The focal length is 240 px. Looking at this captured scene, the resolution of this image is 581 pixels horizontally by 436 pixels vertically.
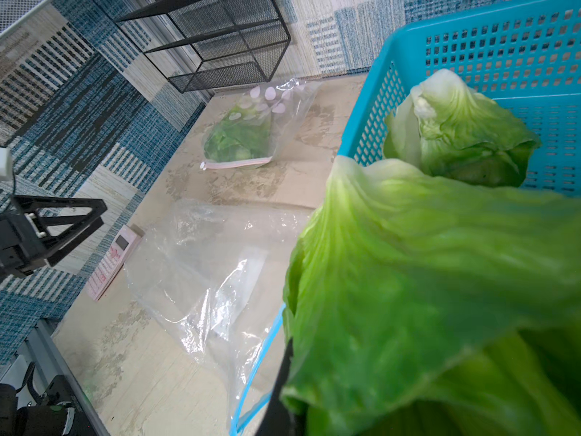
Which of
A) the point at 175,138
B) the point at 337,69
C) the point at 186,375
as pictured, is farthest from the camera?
the point at 175,138

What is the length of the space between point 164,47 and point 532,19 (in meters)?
0.68

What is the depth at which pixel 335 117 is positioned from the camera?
0.48 m

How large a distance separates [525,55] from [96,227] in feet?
1.96

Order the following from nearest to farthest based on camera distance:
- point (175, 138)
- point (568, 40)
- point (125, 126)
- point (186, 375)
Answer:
point (568, 40) → point (186, 375) → point (125, 126) → point (175, 138)

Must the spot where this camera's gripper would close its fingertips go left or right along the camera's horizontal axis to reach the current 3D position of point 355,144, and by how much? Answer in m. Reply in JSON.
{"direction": "right", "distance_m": 0.074}

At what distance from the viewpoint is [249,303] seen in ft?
1.23

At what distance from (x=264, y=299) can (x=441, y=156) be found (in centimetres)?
28.6

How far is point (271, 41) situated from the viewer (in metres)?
0.57

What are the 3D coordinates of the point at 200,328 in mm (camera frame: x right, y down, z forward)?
(-140, 161, 395)

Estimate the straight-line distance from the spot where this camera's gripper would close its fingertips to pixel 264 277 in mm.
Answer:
294

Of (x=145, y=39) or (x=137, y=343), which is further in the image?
(x=145, y=39)

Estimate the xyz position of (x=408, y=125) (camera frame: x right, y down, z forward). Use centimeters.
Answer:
(13.4, -9.8, 26.9)

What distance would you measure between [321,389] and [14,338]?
2.854 feet

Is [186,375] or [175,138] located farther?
[175,138]

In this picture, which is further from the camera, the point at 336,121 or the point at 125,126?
the point at 125,126

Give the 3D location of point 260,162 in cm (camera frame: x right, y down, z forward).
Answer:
(-5.2, -9.5, 44.9)

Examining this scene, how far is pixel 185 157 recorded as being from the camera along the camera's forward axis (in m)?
0.69

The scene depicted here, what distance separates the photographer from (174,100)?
78.5cm

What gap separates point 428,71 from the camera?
354 millimetres

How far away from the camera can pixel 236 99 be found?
71.8 centimetres

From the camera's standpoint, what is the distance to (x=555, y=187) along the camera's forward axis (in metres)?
0.26

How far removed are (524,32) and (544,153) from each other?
13.7 centimetres

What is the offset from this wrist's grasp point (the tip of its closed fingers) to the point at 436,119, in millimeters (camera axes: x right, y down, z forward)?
(154, -150, 162)

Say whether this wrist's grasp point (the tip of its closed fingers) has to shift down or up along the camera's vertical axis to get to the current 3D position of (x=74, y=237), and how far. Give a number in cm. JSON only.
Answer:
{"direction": "up", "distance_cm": 2.6}

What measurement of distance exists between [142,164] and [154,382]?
0.57 meters

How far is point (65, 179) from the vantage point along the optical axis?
0.62 metres
